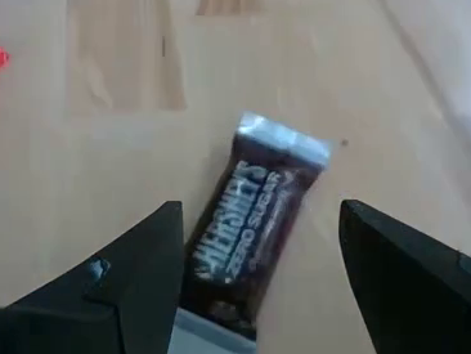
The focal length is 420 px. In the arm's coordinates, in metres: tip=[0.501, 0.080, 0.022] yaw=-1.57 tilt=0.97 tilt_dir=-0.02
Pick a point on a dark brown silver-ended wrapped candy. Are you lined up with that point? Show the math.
Dark brown silver-ended wrapped candy: at (246, 232)
Going straight down, the gripper lands at: (270, 241)
Gap right in the picture ≈ -0.007 m
Gap up in the picture ≈ 0.002 m
Picture right, in the arm's axes = (cos(yaw), sin(yaw)) = (cos(-1.57), sin(-1.57)) = (0.001, -1.000)
Picture up, in the arm's axes = (-sin(yaw), cos(yaw)) = (1.000, 0.001)
Move = gap right × picture right + gap up × picture up = -0.007 × (0.001, -1.000) + 0.002 × (1.000, 0.001) = (0.002, 0.007) m
New position = tip + move = (0.501, 0.080) + (0.002, 0.007) = (0.503, 0.087) m
Length of the move = √(0.002² + 0.007²) = 0.007 m
Lined up (within 0.02 m)? 0.007 < 0.02, so yes
